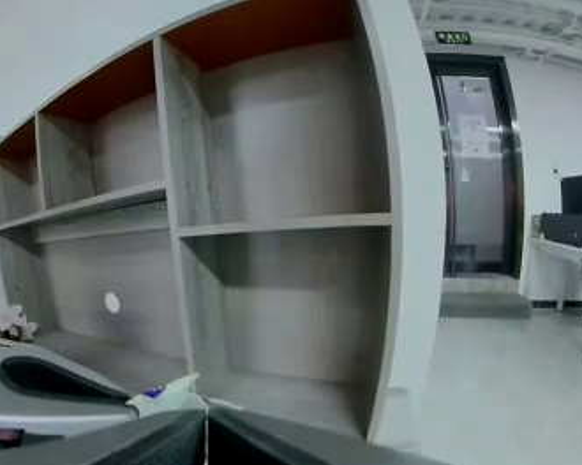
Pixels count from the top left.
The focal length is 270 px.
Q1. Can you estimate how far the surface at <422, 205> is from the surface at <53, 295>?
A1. 885 millimetres.

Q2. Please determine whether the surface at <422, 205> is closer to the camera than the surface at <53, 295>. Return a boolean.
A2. True

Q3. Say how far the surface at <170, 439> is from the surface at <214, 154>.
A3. 427 millimetres.

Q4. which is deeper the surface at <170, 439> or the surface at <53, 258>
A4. The surface at <53, 258>.

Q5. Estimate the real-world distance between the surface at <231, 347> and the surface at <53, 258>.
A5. 557 millimetres.

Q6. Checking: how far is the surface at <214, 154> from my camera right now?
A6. 430 millimetres.

